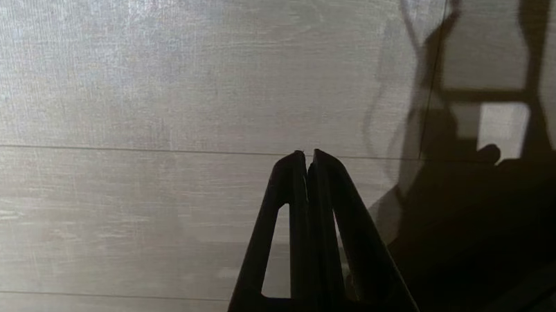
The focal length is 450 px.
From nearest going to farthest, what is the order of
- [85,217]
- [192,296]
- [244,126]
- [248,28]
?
[248,28] < [244,126] < [85,217] < [192,296]

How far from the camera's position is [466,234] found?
0.525m

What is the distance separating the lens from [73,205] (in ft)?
1.679

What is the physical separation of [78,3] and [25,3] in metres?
0.051

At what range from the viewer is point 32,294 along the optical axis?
55.9 cm

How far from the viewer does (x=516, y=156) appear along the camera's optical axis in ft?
1.613

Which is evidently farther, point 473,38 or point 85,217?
point 85,217

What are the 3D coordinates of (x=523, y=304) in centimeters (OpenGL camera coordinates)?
(18.4, -11.1, -33.5)

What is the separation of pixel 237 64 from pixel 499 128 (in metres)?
0.280

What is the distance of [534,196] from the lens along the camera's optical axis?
50.8cm

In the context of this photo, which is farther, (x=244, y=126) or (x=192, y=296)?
(x=192, y=296)

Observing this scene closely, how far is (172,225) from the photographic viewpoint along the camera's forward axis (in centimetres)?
52.1

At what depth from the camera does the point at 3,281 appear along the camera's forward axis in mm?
552

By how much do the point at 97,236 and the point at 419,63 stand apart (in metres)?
0.407

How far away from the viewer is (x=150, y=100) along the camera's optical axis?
46.9 cm

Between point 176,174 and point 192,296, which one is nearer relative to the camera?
point 176,174

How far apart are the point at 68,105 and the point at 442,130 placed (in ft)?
1.288

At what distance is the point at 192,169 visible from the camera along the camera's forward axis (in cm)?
49.5

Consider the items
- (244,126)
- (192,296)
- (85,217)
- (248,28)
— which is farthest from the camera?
(192,296)

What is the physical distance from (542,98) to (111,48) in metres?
0.438

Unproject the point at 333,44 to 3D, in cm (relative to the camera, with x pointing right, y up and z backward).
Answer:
(5.4, 10.9, -45.1)

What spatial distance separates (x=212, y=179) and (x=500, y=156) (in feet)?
1.029

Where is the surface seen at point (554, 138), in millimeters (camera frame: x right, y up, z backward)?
(292, 19, -484)
